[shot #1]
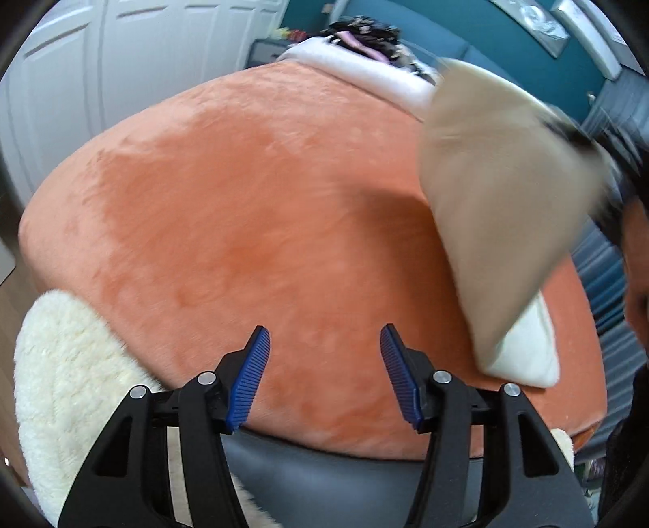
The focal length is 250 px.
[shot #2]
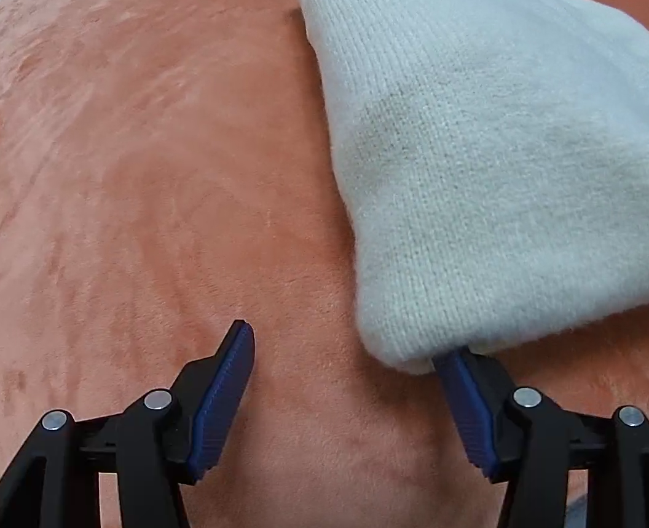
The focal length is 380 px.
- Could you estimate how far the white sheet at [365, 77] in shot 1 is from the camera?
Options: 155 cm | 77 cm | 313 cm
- 77 cm
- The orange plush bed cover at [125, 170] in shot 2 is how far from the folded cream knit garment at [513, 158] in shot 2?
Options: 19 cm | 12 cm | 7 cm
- 19 cm
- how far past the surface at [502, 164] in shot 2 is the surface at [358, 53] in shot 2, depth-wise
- 3 cm
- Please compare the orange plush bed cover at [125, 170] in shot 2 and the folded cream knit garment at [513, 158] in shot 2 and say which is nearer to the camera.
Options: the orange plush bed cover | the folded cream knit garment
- the folded cream knit garment
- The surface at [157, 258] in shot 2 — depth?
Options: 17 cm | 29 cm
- 17 cm
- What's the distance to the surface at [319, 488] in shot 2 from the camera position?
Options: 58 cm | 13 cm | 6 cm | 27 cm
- 13 cm
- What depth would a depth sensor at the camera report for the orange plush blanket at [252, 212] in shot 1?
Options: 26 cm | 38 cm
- 26 cm
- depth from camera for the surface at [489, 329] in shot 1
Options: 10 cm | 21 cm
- 21 cm
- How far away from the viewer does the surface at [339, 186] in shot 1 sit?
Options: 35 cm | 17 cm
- 35 cm
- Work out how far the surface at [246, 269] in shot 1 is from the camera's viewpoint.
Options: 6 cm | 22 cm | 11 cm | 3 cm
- 22 cm
